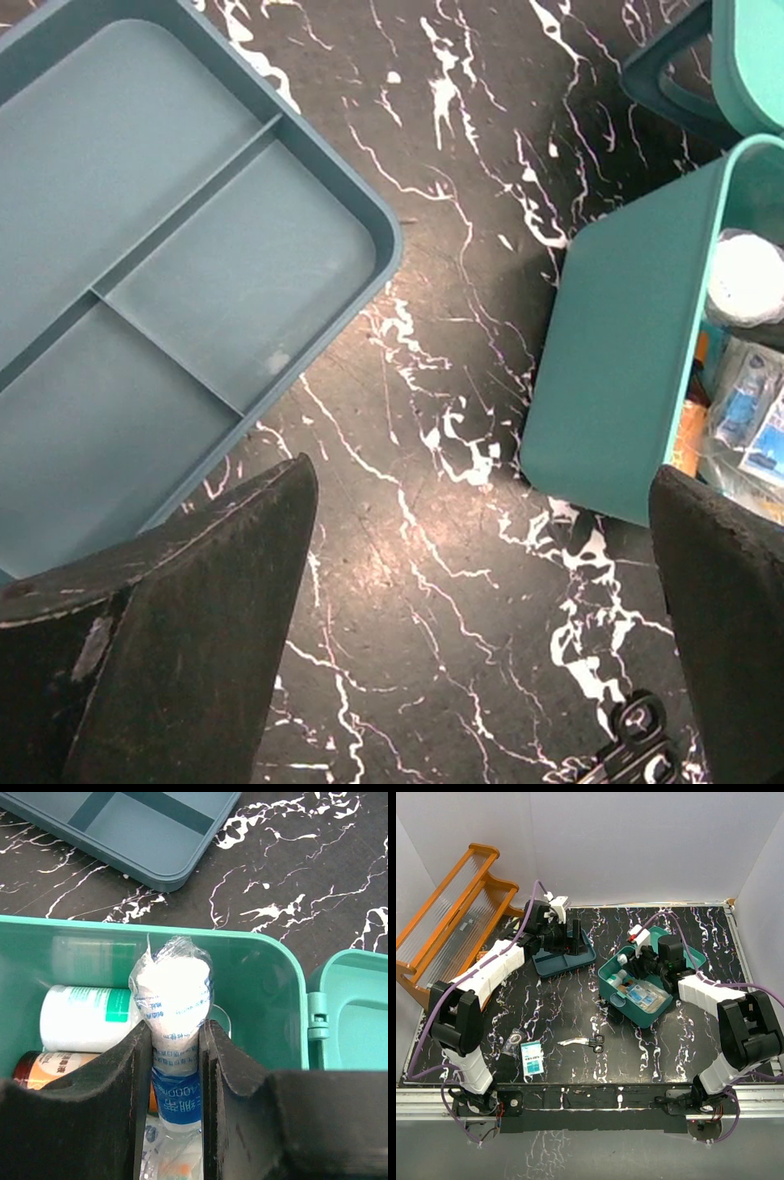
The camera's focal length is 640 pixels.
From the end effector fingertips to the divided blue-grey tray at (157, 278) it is 7.5 inches.
